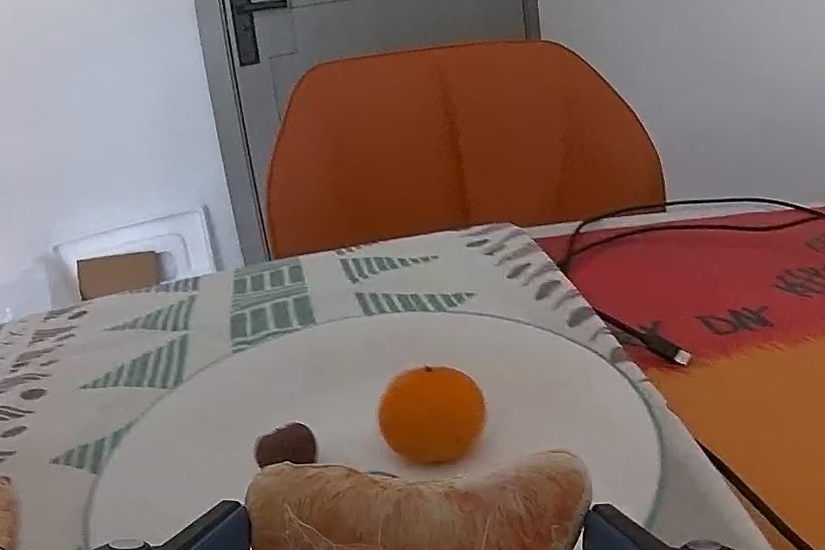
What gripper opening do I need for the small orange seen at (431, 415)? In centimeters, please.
4.3 cm, roughly.

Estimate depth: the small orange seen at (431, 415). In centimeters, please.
Roughly 25.0 cm from the viewpoint.

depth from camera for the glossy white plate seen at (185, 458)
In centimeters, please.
That's 25.3 cm.

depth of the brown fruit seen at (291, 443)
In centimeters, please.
Estimated at 25.5 cm.

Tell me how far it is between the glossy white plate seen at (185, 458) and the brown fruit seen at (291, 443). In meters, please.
They're about 0.046 m apart.

